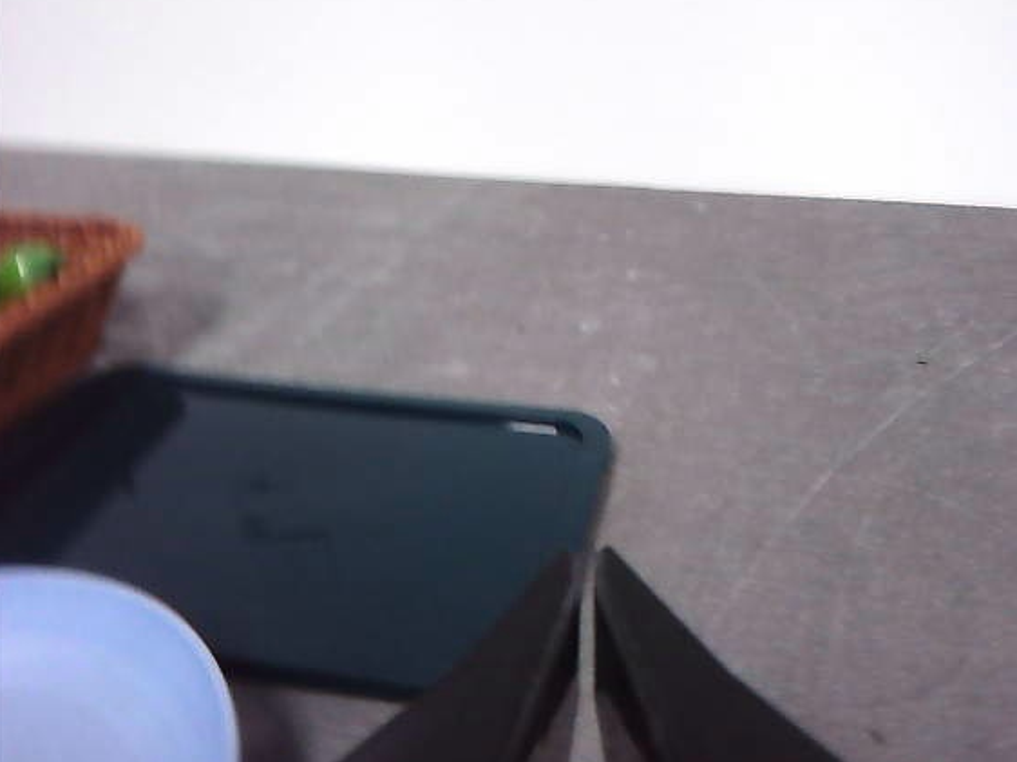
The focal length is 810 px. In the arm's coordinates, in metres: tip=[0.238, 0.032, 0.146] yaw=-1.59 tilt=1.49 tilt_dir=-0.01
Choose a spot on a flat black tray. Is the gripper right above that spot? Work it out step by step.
Flat black tray: pixel (335, 543)
Going straight down, the gripper lands: below the picture
Error right in the picture ≈ -0.101 m
Error up in the picture ≈ 0.156 m
Picture right, in the arm's axes = (cos(yaw), sin(yaw)) = (cos(-1.59), sin(-1.59)) = (-0.019, -1.000)
Picture up, in the arm's axes = (-sin(yaw), cos(yaw)) = (1.000, -0.019)
Move = error right * picture right + error up * picture up = -0.101 * (-0.019, -1.000) + 0.156 * (1.000, -0.019) = (0.158, 0.098) m
Goal = tip + move = (0.238, 0.032) + (0.158, 0.098) = (0.396, 0.130) m
Length of the move = sqrt(0.158^2 + 0.098^2) = 0.186 m
Lined up (within 0.02 m)? 0.186 >= 0.02, so no
